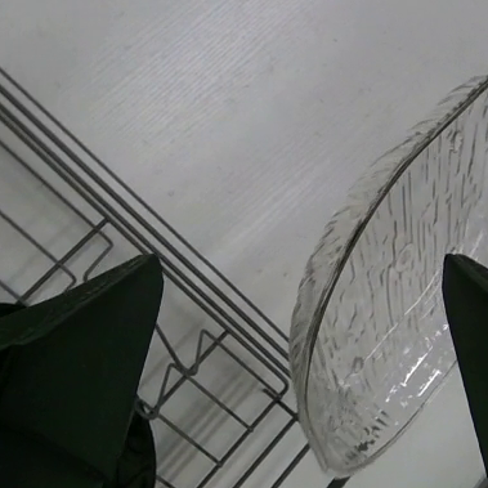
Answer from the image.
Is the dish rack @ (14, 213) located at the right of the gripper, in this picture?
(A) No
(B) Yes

(A)

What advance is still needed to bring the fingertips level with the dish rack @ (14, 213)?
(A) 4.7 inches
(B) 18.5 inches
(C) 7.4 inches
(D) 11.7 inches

(A)

